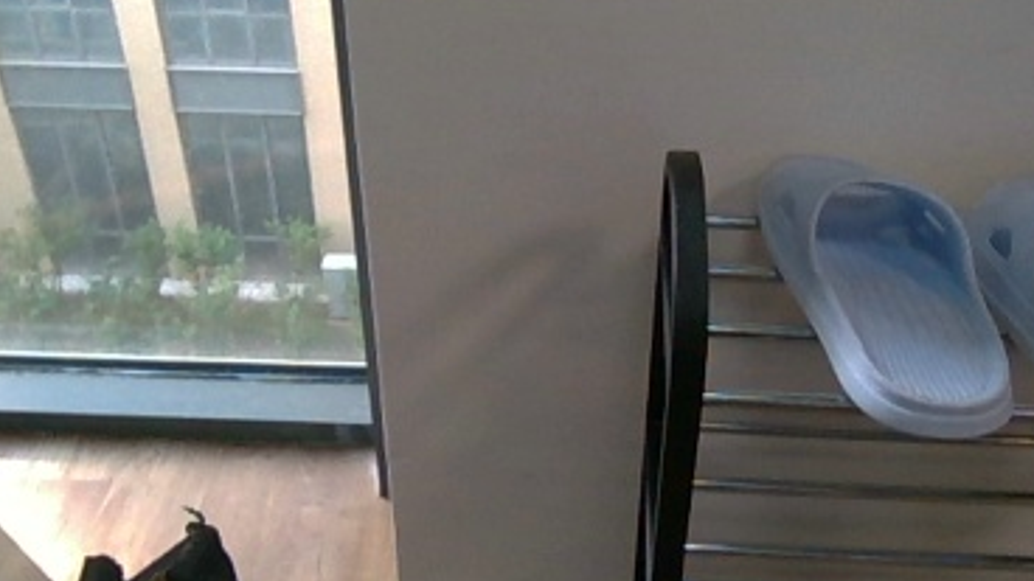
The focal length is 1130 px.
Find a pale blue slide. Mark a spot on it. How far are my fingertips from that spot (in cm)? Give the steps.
Where the fingertips would meet: at (678, 567), depth ≈ 10.2 cm
Pale blue slide: at (872, 254), depth ≈ 56.1 cm
Ahead = object depth - fingertip depth = 56.1 - 10.2 = 45.9 cm
Right of the fingertips ≈ 13.8 cm
Down from the fingertips ≈ -6.0 cm
Straight-line distance = √(ahead² + right² + down²) = √(45.9² + 13.8² + (-6.0)²) = 48.3 cm
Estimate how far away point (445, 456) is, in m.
0.801
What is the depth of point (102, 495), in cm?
120.0
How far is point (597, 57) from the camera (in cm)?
60.7
